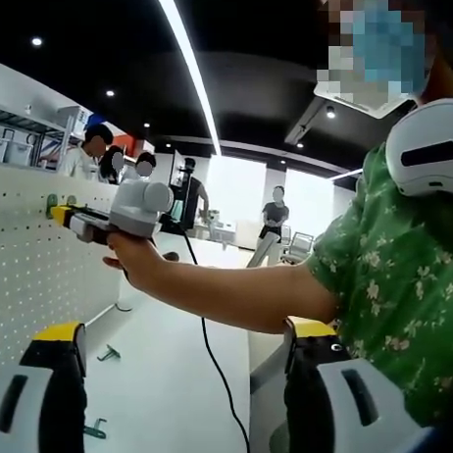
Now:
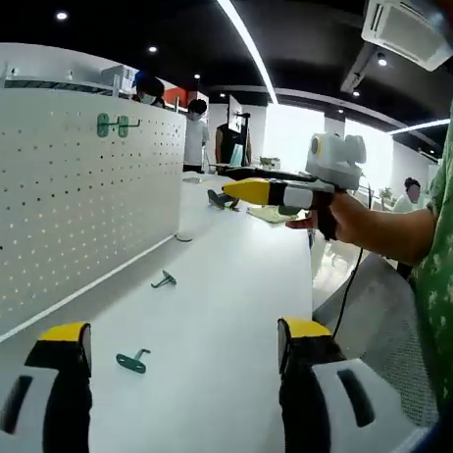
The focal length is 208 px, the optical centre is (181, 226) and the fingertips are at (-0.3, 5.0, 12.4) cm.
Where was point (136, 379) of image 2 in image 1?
[100, 444]
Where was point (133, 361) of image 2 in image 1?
[94, 429]
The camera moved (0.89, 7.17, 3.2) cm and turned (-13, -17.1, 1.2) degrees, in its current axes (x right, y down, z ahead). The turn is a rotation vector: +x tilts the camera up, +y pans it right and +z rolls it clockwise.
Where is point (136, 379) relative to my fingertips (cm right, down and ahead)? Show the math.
Same point in image 1: (100, 444)
Lens distortion: too large to triangulate
Depth by eye ≈ 21.7 cm
Right of the camera ≈ -6.0 cm
Down from the camera ≈ 20.5 cm
From the fingertips = (right, down, depth) - fingertips = (-6.0, 20.5, 21.7) - (-0.3, 5.0, 12.4) = (-5.7, 15.5, 9.3) cm
Would the fingertips close on that exact spot? no
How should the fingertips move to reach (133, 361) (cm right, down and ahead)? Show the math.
Same point in image 1: (94, 429)
Lens distortion: too large to triangulate
Depth by eye ≈ 22.8 cm
Right of the camera ≈ -6.3 cm
Down from the camera ≈ 17.8 cm
From the fingertips = (right, down, depth) - fingertips = (-6.3, 17.8, 22.8) - (-0.3, 5.0, 12.4) = (-6.0, 12.8, 10.4) cm
Would the fingertips close on that exact spot? no
